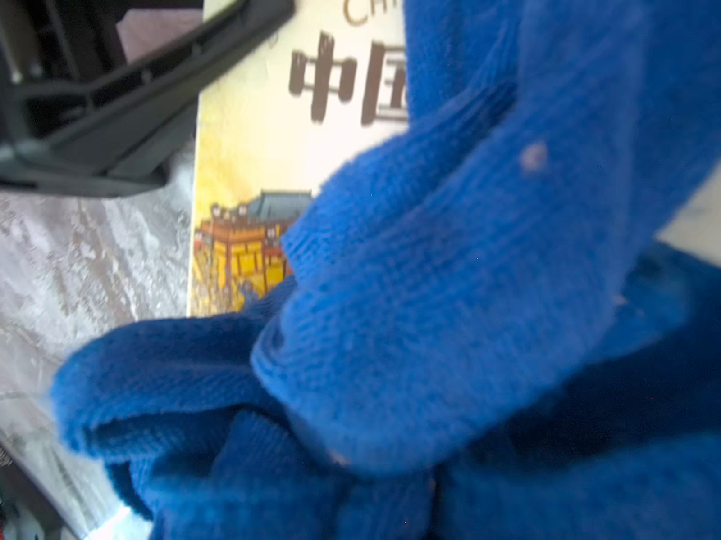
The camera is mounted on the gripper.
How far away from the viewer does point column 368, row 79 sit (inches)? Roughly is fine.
Roughly 4 in.
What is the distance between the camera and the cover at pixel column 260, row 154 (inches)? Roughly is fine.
Roughly 4 in.
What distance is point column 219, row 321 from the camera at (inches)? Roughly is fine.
Roughly 3 in.
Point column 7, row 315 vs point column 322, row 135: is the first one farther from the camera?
Yes.
